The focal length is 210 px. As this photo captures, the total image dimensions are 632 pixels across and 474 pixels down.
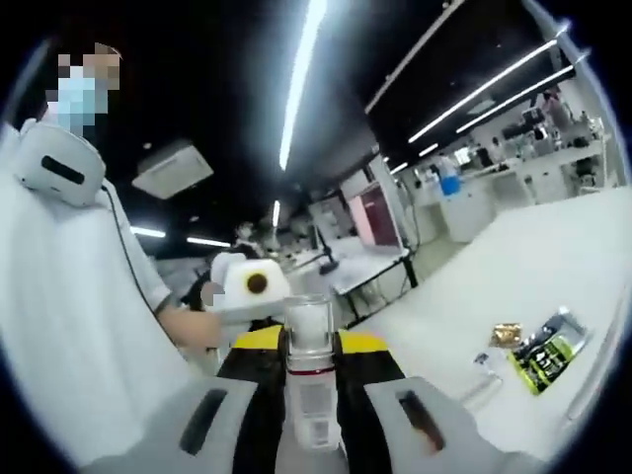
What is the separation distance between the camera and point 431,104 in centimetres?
325.5

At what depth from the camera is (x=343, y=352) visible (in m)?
0.085

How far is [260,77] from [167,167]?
5.251 ft

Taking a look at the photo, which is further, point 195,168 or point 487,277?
point 195,168

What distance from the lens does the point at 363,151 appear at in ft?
1.747

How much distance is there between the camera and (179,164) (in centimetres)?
221.0

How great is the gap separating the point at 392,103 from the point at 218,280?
4.375 metres

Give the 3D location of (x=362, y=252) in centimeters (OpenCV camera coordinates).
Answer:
(22.6, 6.0, 91.2)

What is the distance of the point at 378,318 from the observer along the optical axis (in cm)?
57.7

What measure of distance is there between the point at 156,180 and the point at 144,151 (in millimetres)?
581

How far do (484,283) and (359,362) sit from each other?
565 millimetres

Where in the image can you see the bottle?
(310, 395)

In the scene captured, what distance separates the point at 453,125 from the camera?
3692 mm

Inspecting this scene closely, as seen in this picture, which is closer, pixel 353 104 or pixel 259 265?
pixel 259 265

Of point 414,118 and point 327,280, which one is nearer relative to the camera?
point 327,280

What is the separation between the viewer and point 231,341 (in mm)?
185

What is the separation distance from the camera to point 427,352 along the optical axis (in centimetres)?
33.1

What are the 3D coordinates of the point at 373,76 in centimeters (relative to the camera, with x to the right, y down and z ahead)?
(91.3, -239.8, 231.2)
